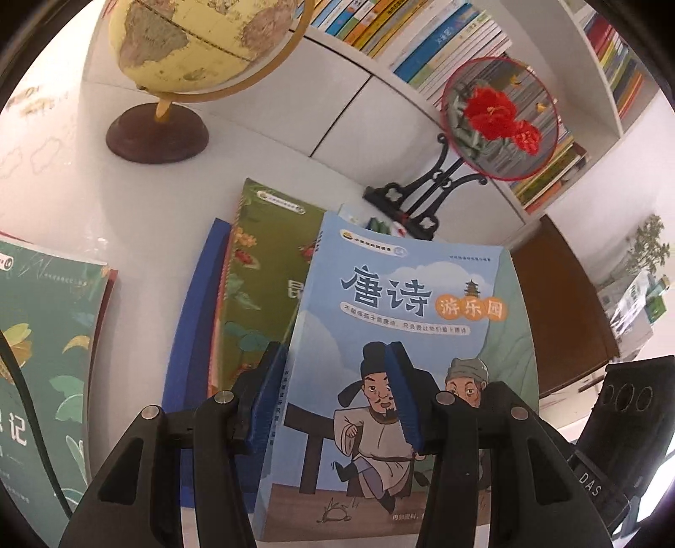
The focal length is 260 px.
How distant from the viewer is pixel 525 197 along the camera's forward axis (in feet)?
1.573

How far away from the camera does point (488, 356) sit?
0.158 m

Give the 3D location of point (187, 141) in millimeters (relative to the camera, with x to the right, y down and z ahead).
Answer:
(-160, -152, 218)

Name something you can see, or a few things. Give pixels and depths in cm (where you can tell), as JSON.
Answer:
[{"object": "globe", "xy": [202, 46]}, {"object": "light blue picture book", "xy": [405, 303]}, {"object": "green book", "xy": [269, 269]}, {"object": "black stand", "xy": [415, 196], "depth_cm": 40.9}, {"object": "teal book", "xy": [47, 358]}]

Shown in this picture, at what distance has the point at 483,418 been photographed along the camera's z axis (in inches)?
2.69

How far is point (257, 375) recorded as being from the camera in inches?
3.55

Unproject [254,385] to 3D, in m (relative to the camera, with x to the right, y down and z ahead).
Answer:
(-0.028, 0.037, 0.084)

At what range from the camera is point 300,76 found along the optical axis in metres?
0.271

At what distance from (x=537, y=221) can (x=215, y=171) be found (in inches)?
26.83

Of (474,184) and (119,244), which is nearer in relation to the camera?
(119,244)

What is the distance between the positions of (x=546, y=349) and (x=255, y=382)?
23.09 inches

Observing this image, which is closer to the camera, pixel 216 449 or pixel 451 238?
pixel 216 449

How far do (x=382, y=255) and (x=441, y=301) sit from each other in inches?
2.22

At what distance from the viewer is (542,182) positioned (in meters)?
0.438

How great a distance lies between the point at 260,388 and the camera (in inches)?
3.27

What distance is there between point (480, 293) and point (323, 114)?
1.048 feet

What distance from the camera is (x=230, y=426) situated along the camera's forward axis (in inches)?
2.65

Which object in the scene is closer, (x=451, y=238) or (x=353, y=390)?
(x=353, y=390)
